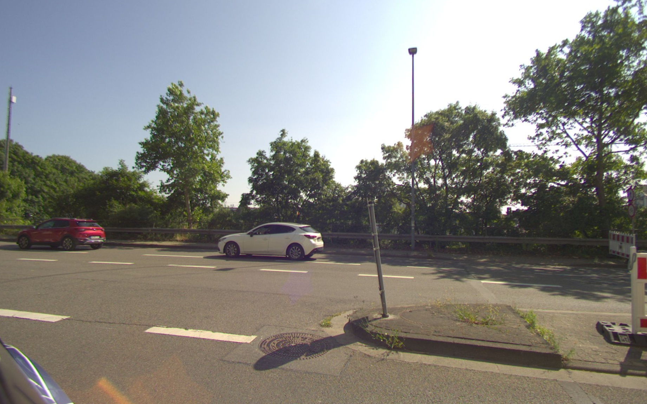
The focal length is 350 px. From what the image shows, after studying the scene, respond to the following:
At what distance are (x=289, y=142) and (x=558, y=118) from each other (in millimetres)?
15470

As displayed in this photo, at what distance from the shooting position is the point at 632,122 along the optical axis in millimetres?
16470

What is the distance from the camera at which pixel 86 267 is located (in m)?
10.2

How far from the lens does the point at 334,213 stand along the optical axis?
65.4 ft

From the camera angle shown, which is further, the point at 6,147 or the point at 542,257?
the point at 6,147

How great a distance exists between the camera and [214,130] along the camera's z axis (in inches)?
955

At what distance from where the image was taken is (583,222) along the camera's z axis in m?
16.2

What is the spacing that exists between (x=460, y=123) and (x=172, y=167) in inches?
721

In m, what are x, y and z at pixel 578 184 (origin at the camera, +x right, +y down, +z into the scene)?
(12.45, -0.85, 17.44)

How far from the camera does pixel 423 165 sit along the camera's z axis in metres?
19.3

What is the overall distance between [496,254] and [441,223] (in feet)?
9.64

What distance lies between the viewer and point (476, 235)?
57.8 ft

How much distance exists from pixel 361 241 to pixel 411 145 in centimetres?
664

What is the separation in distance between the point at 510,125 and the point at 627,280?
13.2 meters

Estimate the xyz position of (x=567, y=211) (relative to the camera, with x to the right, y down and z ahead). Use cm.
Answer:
(1152, 43, 1686)

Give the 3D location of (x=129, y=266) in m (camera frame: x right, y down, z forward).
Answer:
(-6.01, 1.93, 10.69)

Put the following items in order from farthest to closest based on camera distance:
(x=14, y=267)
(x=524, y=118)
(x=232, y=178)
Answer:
(x=232, y=178) → (x=524, y=118) → (x=14, y=267)

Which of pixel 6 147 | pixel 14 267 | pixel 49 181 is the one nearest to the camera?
pixel 14 267

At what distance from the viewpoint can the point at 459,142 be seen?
18.1 m

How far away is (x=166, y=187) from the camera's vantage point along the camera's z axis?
24924mm

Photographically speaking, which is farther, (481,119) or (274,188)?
(274,188)

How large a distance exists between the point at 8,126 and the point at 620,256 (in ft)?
277

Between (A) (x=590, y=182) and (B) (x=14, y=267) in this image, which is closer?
(B) (x=14, y=267)
